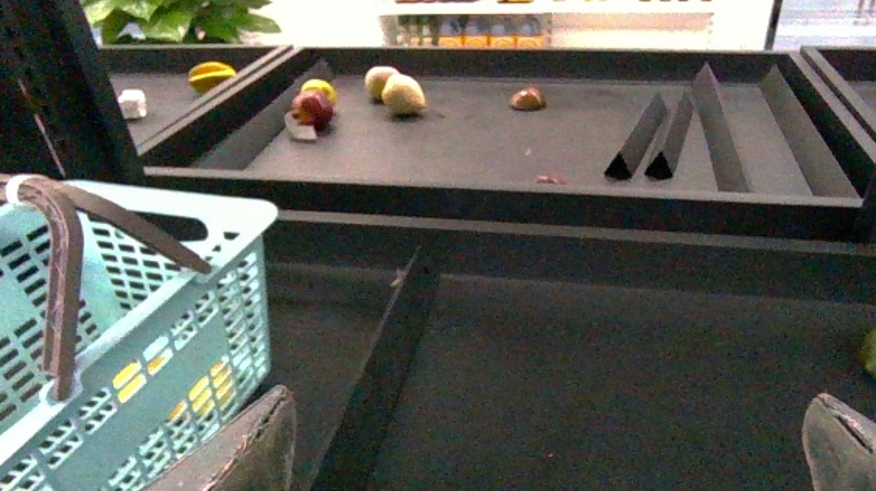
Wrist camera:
distance from fingertips to the basket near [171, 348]: 43.2 centimeters
